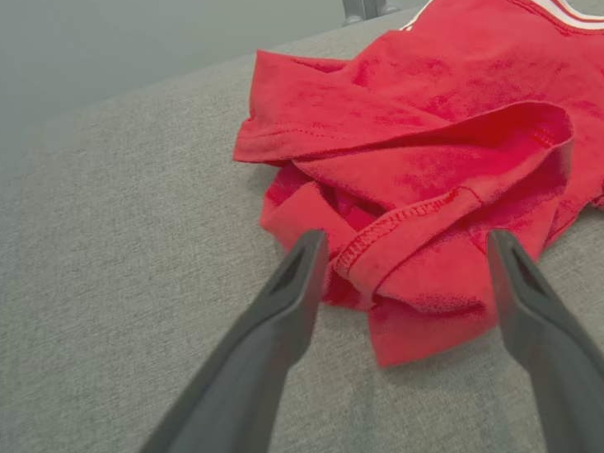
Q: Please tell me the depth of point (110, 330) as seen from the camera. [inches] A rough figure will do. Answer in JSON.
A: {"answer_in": 8}
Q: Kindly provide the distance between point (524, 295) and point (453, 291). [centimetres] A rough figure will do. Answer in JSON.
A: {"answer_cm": 6}
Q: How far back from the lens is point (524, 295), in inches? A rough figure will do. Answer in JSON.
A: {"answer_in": 3}
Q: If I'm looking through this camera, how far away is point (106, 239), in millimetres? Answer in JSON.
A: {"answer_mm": 247}
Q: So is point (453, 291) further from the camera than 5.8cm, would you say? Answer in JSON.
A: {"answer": true}
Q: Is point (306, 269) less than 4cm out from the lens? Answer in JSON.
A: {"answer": false}
